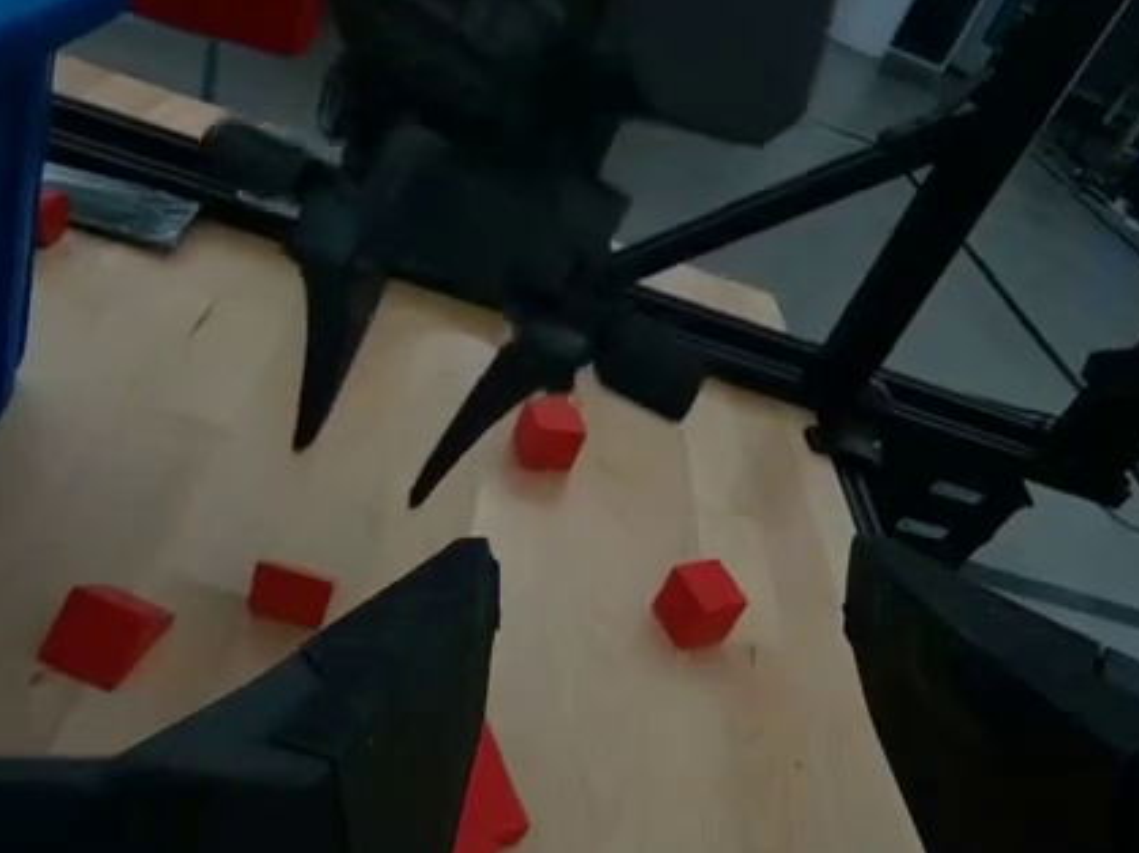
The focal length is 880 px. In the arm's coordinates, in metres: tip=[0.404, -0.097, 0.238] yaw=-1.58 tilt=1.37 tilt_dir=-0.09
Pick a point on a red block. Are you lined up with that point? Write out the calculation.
Red block: pixel (110, 623)
Where the gripper would land if lowered straight down: below the image
Error right in the image ≈ -0.117 m
Error up in the image ≈ 0.149 m
Image right, in the arm's axes = (cos(yaw), sin(yaw)) = (cos(-1.58), sin(-1.58)) = (-0.009, -1.000)
Image up, in the arm's axes = (-sin(yaw), cos(yaw)) = (1.000, -0.009)
Move = error right × image right + error up × image up = -0.117 × (-0.009, -1.000) + 0.149 × (1.000, -0.009) = (0.150, 0.116) m
Goal = tip + move = (0.404, -0.097) + (0.150, 0.116) = (0.554, 0.019) m
Length of the move = √(0.150² + 0.116²) = 0.190 m
Lined up (within 0.02 m)? 0.190 ≥ 0.02, so no
